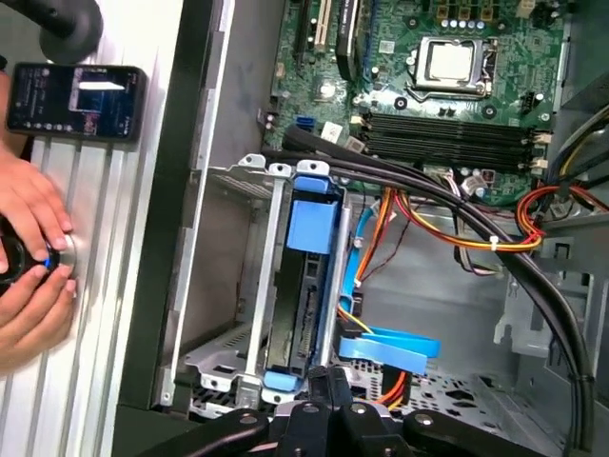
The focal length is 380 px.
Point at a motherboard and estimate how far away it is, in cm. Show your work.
Location: (436, 85)
Endpoints: (278, 53), (554, 109)
Apparent size = √((554 - 278)² + (109 - 53)²) = 282 px
Physical size ≈ 24.8 cm
Distance from the camera = focal length × physical size / apparent size = 380 × 24.8 / 282 = 33.4 cm
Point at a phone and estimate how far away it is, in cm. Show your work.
Location: (86, 102)
Endpoints: (73, 137), (79, 65)
Apparent size = √((79 - 73)² + (137 - 65)²) = 72 px
Physical size ≈ 7.9 cm
Distance from the camera = focal length × physical size / apparent size = 380 × 7.9 / 72 = 41.7 cm
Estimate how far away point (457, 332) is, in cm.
33.3
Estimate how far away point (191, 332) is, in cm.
24.9
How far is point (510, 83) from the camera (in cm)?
32.0
